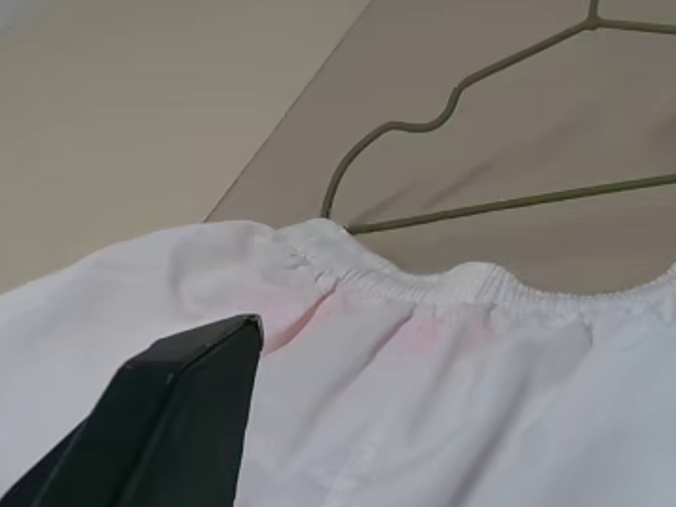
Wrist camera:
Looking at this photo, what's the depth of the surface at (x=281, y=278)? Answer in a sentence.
The range from the camera to the surface at (x=281, y=278) is 32.7 centimetres.
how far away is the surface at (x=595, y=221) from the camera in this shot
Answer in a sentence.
The distance from the camera to the surface at (x=595, y=221) is 34.8 centimetres.
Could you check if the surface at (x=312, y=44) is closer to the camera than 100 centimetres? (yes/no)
Yes
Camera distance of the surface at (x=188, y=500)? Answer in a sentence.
The surface at (x=188, y=500) appears at a camera distance of 7.7 centimetres.
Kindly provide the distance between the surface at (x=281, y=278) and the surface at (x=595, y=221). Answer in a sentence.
The surface at (x=595, y=221) lies at a distance from the surface at (x=281, y=278) of about 15.0 centimetres.
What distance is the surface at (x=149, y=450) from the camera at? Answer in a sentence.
The surface at (x=149, y=450) appears at a camera distance of 7.0 centimetres.
